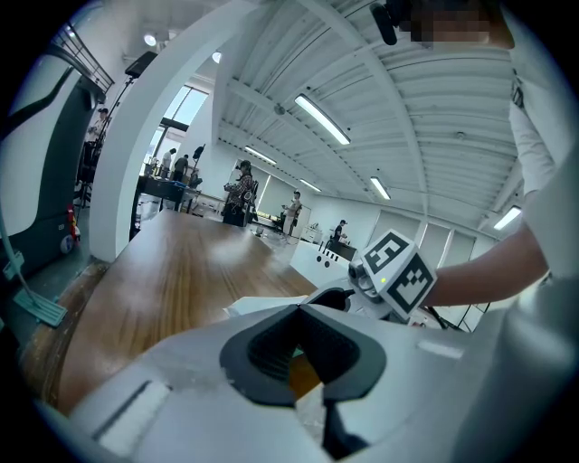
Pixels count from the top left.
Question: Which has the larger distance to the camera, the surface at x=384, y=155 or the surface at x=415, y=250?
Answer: surface at x=384, y=155

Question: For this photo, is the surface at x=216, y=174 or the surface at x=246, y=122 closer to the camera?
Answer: surface at x=246, y=122

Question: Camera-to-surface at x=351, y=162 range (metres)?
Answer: 3.10

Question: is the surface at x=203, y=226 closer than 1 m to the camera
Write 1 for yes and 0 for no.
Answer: 1

